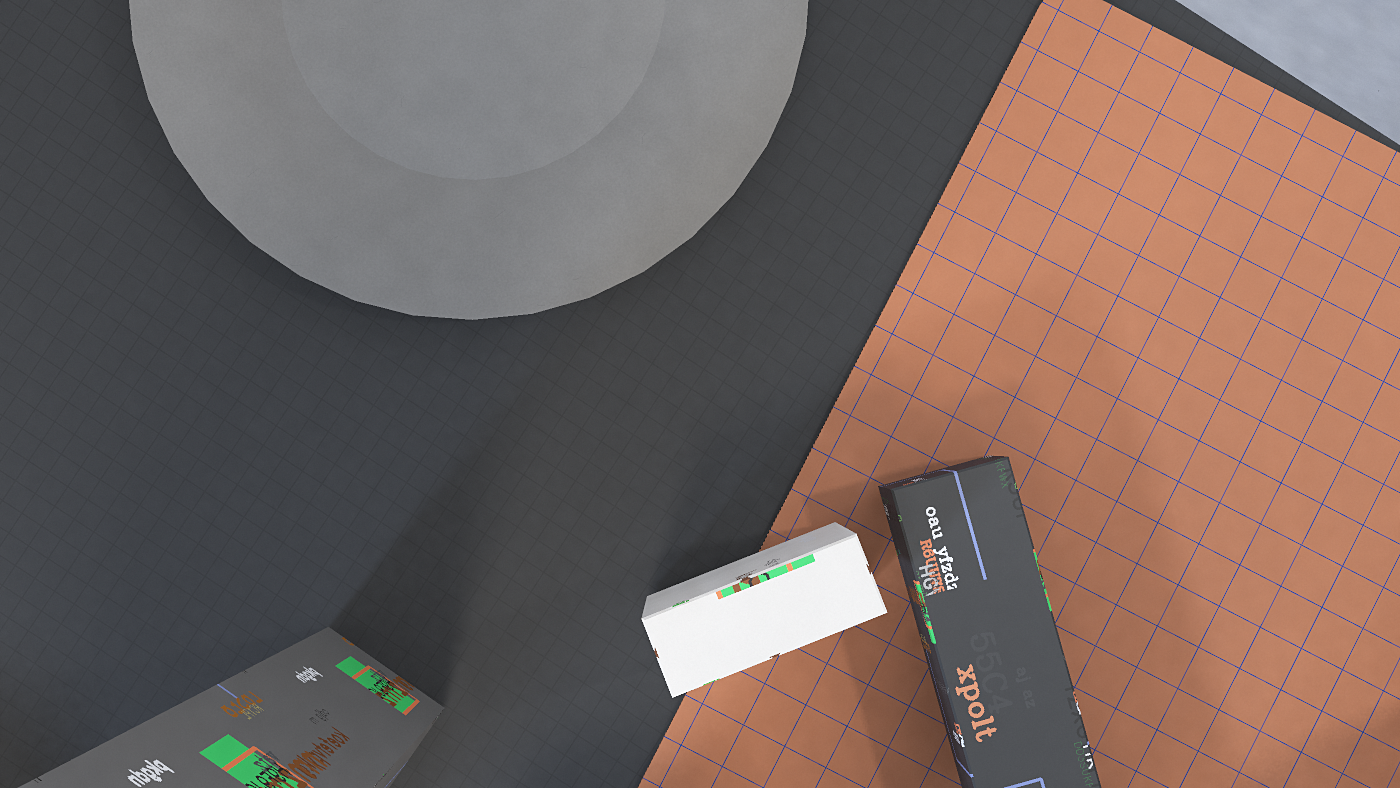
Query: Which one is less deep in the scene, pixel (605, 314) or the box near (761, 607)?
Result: the box near (761, 607)
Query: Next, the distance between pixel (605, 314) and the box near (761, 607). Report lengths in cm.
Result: approximately 13.6 centimeters
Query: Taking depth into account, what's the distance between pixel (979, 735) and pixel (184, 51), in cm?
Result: approximately 37.0 centimeters
